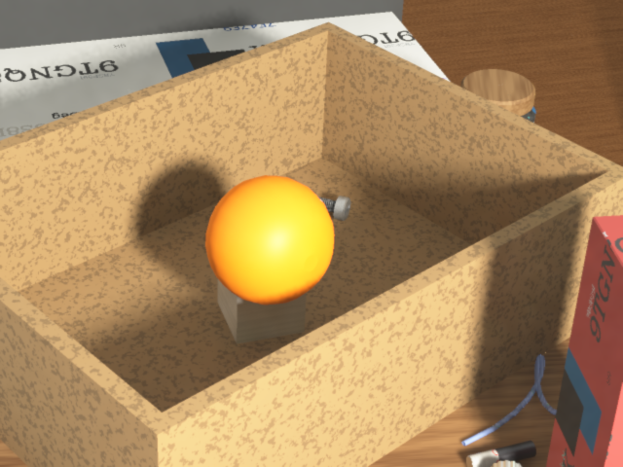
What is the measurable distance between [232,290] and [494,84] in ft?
0.966

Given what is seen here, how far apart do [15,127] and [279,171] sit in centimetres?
24.1

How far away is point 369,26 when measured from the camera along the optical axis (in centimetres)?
135.7

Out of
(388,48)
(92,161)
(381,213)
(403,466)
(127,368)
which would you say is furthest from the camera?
(388,48)

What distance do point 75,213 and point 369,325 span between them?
296 millimetres

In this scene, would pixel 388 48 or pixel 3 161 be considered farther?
pixel 388 48

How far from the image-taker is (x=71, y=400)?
0.733 meters

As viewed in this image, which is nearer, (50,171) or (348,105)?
(50,171)

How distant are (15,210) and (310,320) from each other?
218 mm

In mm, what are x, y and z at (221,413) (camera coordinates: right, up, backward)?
(-47, -94, -699)

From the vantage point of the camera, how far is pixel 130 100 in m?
0.957

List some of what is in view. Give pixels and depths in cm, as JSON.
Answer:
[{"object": "battery", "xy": [502, 454], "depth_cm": 82.8}]

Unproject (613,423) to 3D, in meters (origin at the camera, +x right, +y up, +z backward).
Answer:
(0.157, -0.099, -0.697)

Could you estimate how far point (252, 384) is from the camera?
0.707 metres

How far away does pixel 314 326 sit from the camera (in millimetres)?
938

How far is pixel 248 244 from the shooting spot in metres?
0.826

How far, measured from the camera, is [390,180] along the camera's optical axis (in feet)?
3.525

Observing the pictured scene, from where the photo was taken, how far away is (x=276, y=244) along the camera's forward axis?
2.708 ft
